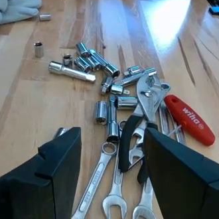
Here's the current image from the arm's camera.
How much jaw opening does the red-handled screwdriver at (x=191, y=120) require?
A: 127 millimetres B: 59 millimetres C: 27 millimetres D: 13 millimetres
C
The red-handled screwdriver at (x=191, y=120) — how long is it?
A: 43 millimetres B: 79 millimetres C: 146 millimetres
B
